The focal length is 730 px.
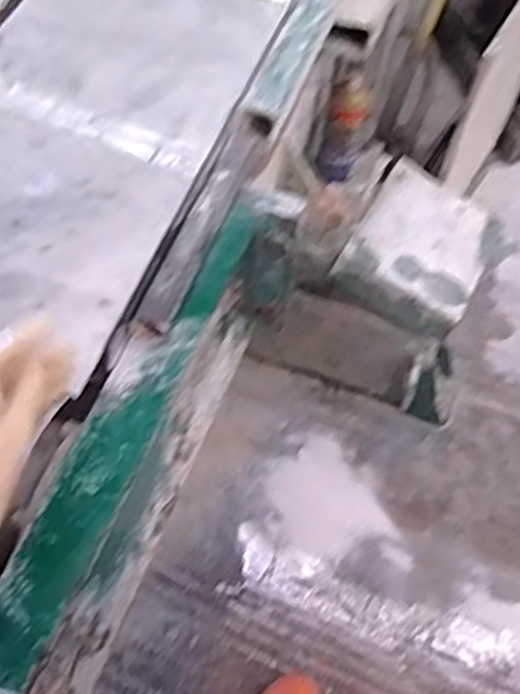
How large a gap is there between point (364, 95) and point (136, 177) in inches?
20.13

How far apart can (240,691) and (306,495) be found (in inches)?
14.23

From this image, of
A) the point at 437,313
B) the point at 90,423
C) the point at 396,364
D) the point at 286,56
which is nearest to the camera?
the point at 90,423

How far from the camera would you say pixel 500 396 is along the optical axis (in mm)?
1510

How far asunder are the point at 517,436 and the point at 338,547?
42.9 centimetres

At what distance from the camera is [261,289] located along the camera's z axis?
2.916 ft

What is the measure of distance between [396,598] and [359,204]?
68.6 centimetres

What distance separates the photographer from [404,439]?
1.441m

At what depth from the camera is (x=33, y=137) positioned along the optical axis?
0.775 meters

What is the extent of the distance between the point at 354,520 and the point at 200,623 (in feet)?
1.106

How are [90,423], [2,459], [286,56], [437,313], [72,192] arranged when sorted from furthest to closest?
1. [437,313]
2. [286,56]
3. [72,192]
4. [90,423]
5. [2,459]

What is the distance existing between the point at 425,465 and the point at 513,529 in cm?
19.1

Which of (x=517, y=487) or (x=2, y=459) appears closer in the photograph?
(x=2, y=459)

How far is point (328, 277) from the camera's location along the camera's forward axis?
1234 mm

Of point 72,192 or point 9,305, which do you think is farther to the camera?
point 72,192

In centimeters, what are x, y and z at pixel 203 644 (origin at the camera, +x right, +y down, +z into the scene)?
(-9.5, 49.6, 120.6)

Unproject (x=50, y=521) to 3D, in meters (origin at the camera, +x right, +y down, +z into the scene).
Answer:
(-0.172, 0.143, 0.592)

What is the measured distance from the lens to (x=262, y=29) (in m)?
0.905

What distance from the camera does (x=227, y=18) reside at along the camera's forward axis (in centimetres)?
91.8

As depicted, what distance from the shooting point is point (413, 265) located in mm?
1217

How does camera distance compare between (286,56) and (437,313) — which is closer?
(286,56)

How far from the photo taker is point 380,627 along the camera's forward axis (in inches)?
49.20

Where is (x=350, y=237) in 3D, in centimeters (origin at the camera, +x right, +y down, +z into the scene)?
(14.8, -17.8, 121.0)
